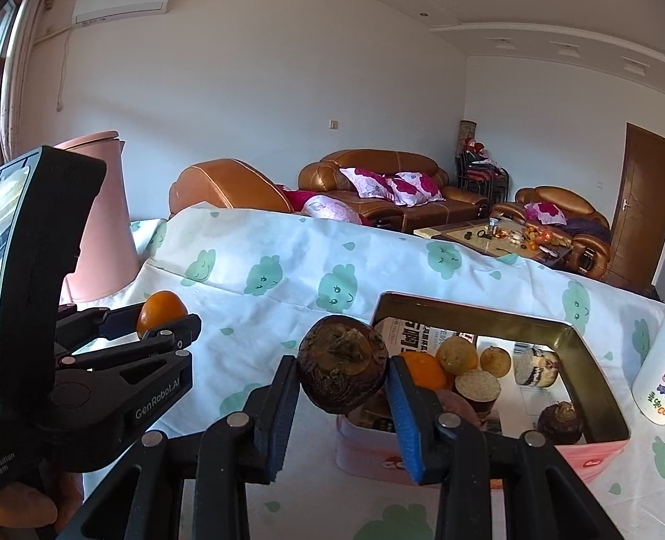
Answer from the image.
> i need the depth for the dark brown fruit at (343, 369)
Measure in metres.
The dark brown fruit at (343, 369) lies at roughly 0.108 metres from the camera.
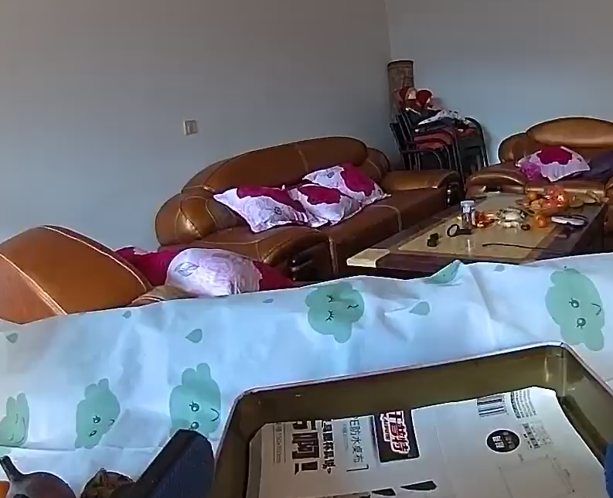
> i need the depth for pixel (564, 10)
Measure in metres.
Pixel (564, 10) lies at roughly 3.453 metres from the camera.
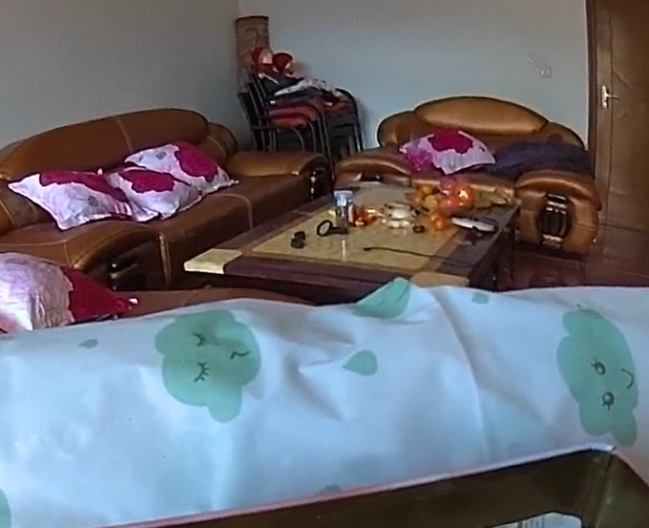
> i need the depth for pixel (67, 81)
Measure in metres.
Pixel (67, 81) lies at roughly 2.945 metres from the camera.
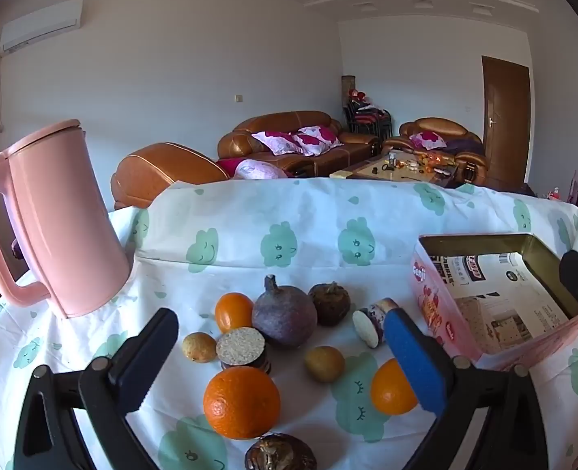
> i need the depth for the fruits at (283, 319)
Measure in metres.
The fruits at (283, 319) lies at roughly 0.163 metres from the camera.
